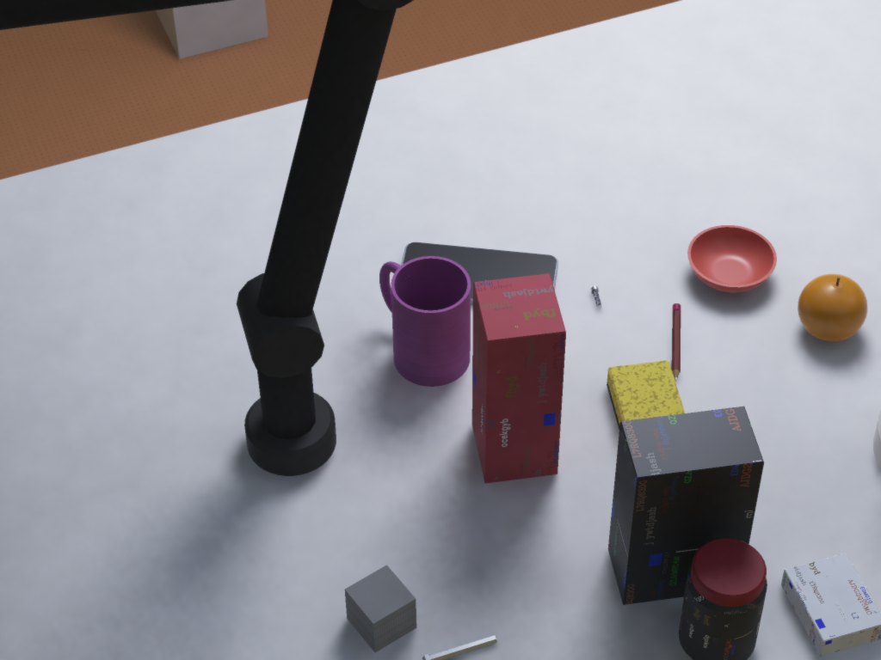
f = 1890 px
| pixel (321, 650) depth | 1.58 m |
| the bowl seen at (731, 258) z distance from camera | 1.89 m |
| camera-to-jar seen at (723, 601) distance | 1.49 m |
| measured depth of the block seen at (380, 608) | 1.55 m |
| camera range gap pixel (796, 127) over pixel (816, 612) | 0.46 m |
